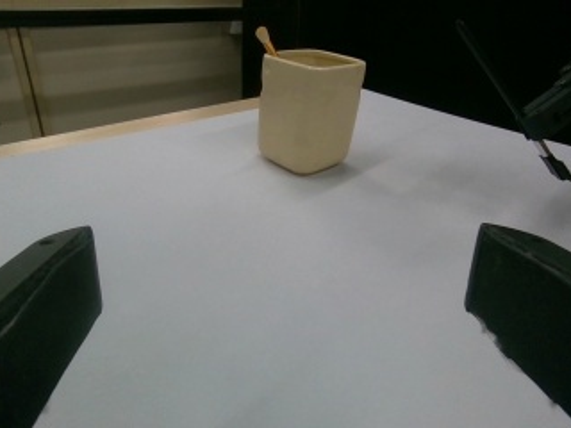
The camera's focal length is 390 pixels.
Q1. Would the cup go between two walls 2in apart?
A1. no

